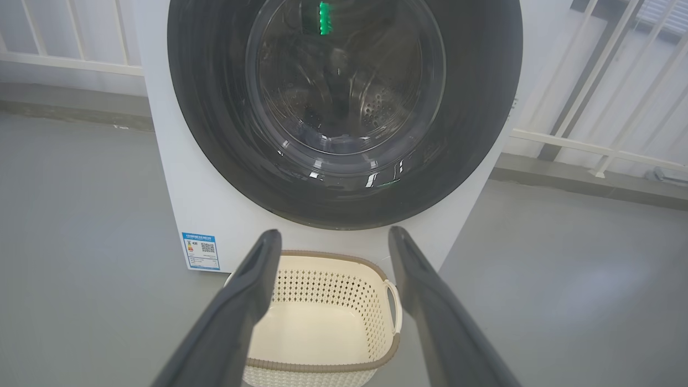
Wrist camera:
Input: Estimate the distance from the camera to the door @ (x=475, y=104). Answer in cm. Leave out the unit.
Output: 37.0
Input: Is the spot at pixel (x=210, y=38) more distant from the camera than 20 cm?
Output: Yes
Input: Work out how far the spot at pixel (x=613, y=124) is from the camera's viewpoint. Answer in cm. Leave out the unit.
Output: 132.6
Input: Depth of the spot at pixel (x=508, y=266) from the viewer, in cm? Leave out the unit.
Output: 78.3
Input: Which has the lower depth value, the spot at pixel (x=605, y=332) or the spot at pixel (x=149, y=287)?
Output: spot at pixel (x=149, y=287)
Input: Camera distance of the spot at pixel (x=591, y=181), in cm? Leave out the unit.
Output: 134.1
Input: In this photo, does the spot at pixel (x=399, y=215) lie less than 20 cm from the point the shot was taken from?
Output: No
